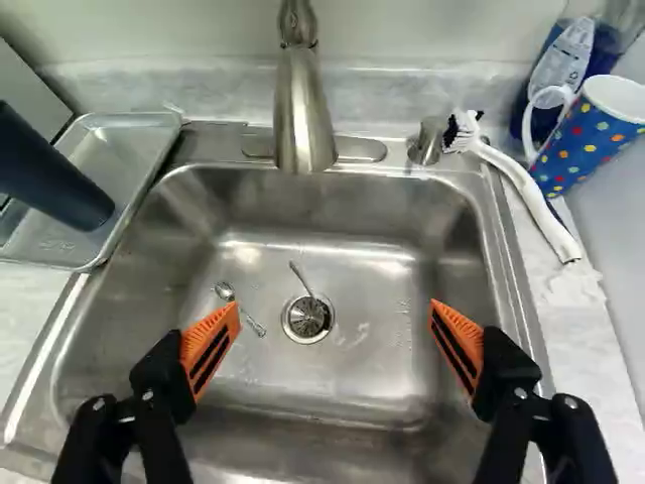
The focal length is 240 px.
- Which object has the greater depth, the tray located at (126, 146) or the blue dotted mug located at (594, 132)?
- The tray is the more distant one.
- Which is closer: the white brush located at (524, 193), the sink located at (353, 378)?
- That's the white brush.
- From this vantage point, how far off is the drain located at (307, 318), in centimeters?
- 51.6 centimeters.
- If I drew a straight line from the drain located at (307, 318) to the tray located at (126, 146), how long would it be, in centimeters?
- ~48.7 centimeters
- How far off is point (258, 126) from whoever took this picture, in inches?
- About 18.2 inches.
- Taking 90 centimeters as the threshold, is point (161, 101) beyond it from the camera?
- no
